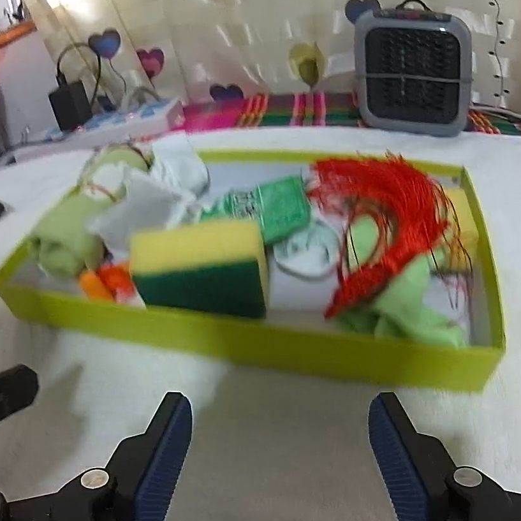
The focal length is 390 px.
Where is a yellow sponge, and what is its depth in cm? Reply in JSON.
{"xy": [206, 267], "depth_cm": 16.0}
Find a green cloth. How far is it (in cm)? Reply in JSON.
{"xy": [398, 313], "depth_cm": 15.1}
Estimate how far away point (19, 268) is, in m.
0.218
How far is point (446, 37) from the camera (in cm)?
27.8
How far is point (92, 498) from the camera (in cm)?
6.7
